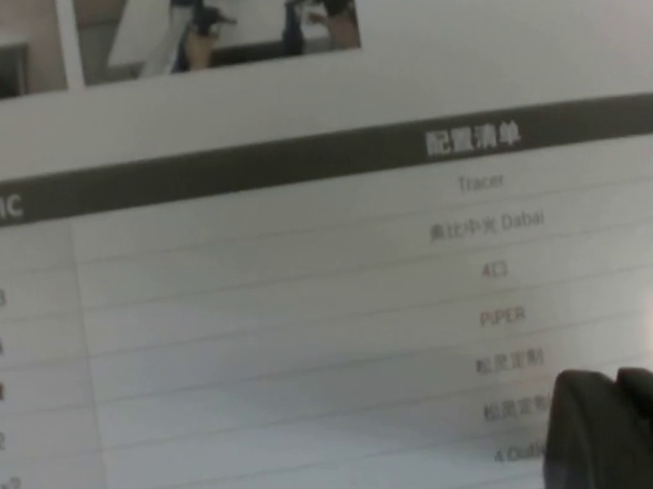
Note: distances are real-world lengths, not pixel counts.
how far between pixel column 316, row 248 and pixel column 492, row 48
~5.3 cm
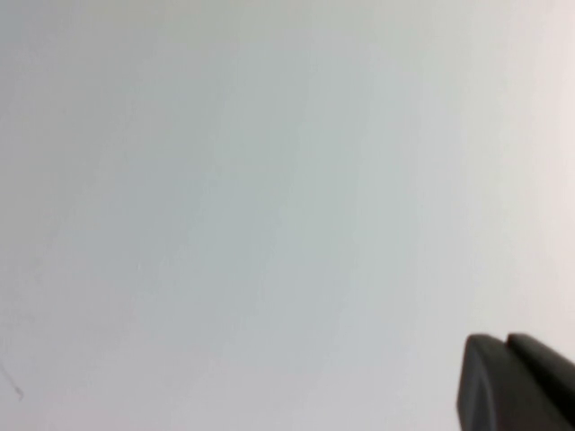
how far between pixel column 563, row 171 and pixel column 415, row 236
~15.5 cm
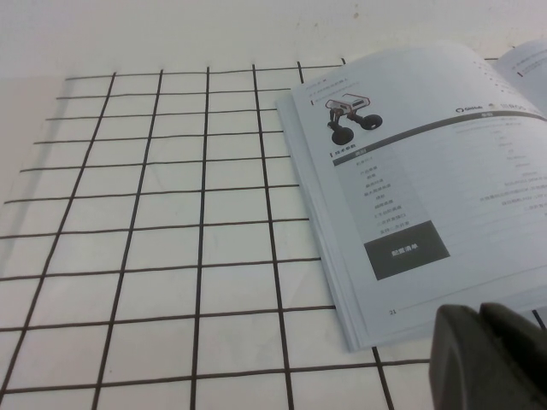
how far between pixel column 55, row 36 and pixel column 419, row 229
~42.9 cm
